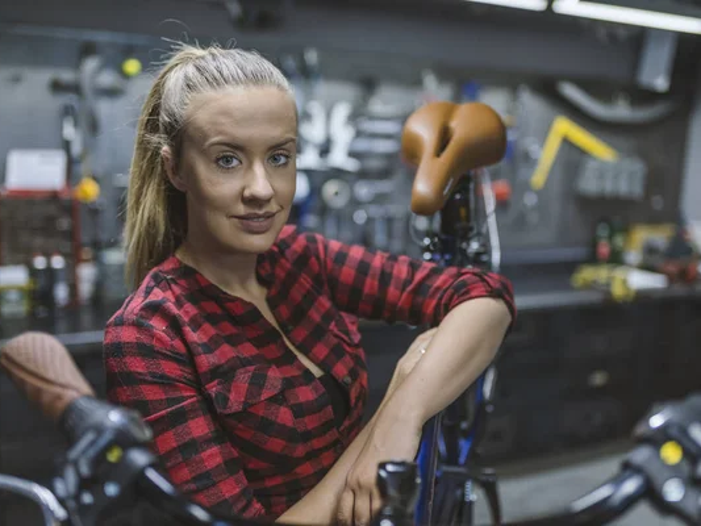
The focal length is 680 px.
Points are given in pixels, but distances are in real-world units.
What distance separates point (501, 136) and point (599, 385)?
2.42m

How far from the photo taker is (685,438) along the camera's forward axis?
51 centimetres

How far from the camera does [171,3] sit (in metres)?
2.68

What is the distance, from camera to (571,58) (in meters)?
3.54

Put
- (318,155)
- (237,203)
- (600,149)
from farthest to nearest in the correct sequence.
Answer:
(600,149), (318,155), (237,203)

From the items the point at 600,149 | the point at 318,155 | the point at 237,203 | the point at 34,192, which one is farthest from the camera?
the point at 600,149

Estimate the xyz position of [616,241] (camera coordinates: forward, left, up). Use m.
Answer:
(3.74, -1.47, 0.12)

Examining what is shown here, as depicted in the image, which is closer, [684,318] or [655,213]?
[684,318]

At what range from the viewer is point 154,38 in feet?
8.61

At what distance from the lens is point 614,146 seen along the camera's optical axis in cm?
381

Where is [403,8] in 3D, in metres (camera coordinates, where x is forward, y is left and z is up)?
(3.10, -0.24, 1.16)

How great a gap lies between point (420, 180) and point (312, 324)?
0.27m

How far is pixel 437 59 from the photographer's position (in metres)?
3.19

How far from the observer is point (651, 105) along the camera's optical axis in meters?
3.90

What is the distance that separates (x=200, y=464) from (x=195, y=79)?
0.47m

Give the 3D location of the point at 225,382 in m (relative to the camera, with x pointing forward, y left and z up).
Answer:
(0.88, 0.16, -0.15)

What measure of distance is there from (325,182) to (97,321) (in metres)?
1.17

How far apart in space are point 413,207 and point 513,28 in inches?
107

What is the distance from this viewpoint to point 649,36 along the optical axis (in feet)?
11.8

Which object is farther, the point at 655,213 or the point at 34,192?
the point at 655,213

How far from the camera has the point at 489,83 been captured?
340 cm

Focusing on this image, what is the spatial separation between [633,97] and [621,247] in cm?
87
